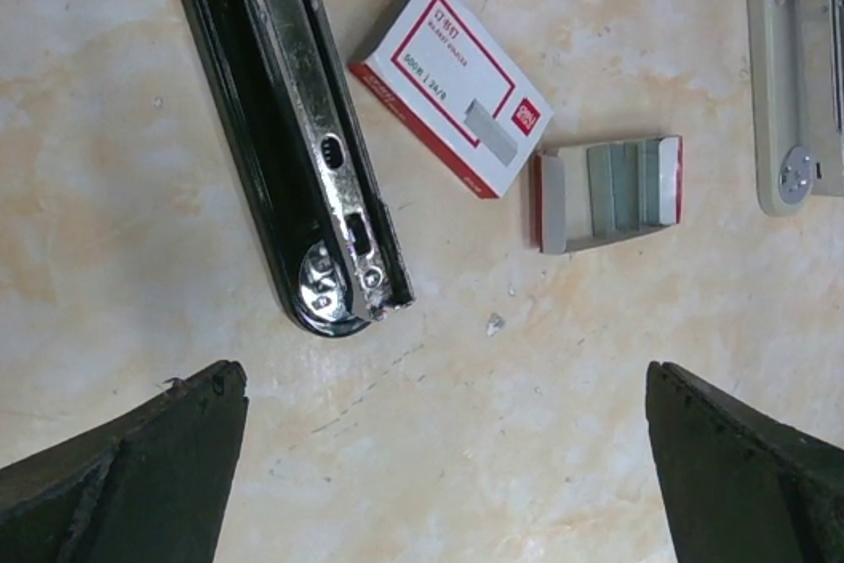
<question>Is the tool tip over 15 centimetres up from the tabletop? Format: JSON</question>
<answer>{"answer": false}</answer>
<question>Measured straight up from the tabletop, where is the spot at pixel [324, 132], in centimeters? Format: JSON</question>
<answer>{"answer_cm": 2.7}</answer>
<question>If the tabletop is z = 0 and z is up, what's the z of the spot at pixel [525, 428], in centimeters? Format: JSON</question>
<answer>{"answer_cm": 0.0}</answer>
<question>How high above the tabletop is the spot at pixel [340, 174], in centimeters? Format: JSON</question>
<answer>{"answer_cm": 2.7}</answer>
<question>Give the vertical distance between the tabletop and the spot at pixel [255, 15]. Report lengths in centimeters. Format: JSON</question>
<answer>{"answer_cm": 2.4}</answer>
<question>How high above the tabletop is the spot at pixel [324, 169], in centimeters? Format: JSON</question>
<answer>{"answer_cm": 2.7}</answer>
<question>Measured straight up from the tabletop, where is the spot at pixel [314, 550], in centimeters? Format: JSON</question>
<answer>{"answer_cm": 0.0}</answer>
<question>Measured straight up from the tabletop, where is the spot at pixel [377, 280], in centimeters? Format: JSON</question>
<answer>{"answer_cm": 2.8}</answer>
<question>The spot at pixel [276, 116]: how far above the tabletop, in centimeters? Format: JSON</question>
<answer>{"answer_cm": 1.9}</answer>
